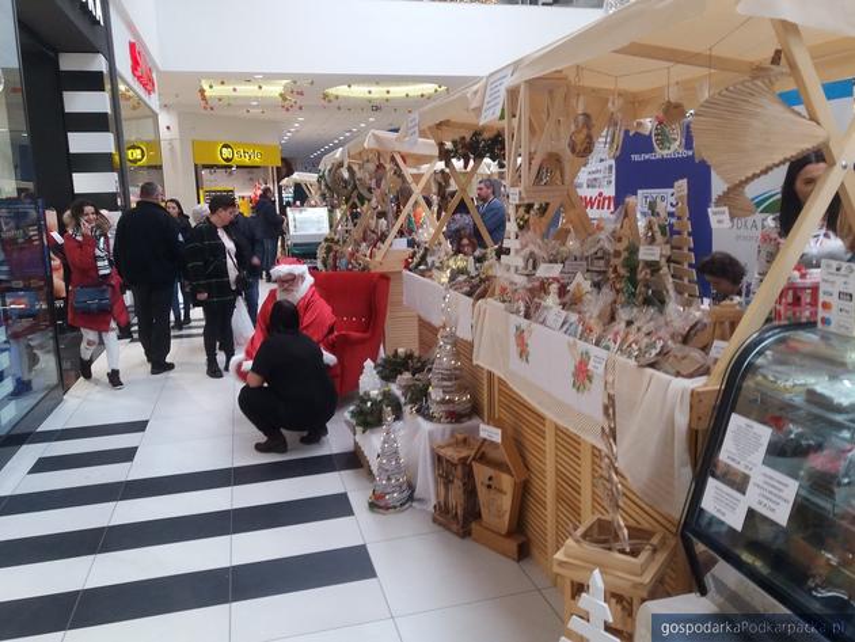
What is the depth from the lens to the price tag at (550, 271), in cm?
267.5
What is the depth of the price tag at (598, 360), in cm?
203.3
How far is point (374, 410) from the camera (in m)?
3.692
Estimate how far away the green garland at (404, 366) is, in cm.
420.7
